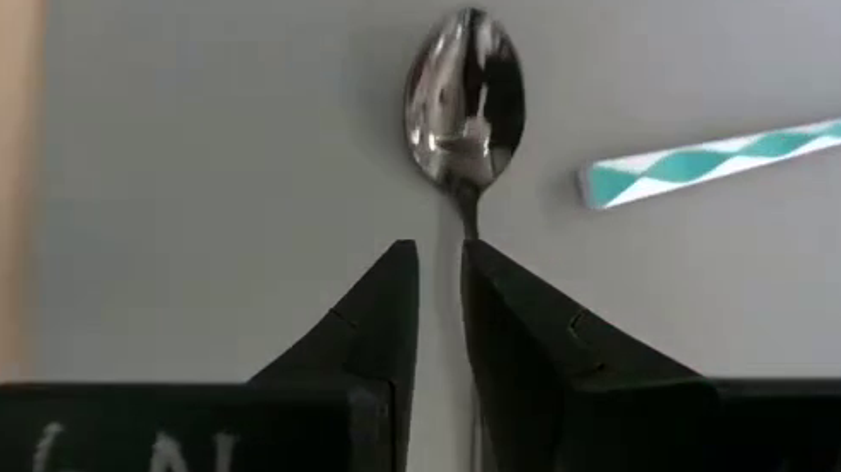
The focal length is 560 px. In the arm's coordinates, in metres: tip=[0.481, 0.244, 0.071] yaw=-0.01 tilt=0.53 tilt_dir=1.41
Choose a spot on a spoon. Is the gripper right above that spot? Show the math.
Spoon: at (464, 86)
Going straight down, the gripper lands at: (414, 266)
Error right in the picture ~ 0.012 m
Error up in the picture ~ 0.052 m
Picture right, in the arm's axes = (cos(yaw), sin(yaw)) = (cos(-0.01), sin(-0.01)) = (1.000, -0.010)
Picture up, in the arm's axes = (-sin(yaw), cos(yaw)) = (0.010, 1.000)
Move = error right * picture right + error up * picture up = 0.012 * (1.000, -0.010) + 0.052 * (0.010, 1.000) = (0.013, 0.052) m
New position = tip + move = (0.481, 0.244) + (0.013, 0.052) = (0.494, 0.296) m
Length of the move = sqrt(0.013**2 + 0.052**2) = 0.054 m
Lined up (within 0.02 m)? 0.054 >= 0.02, so no
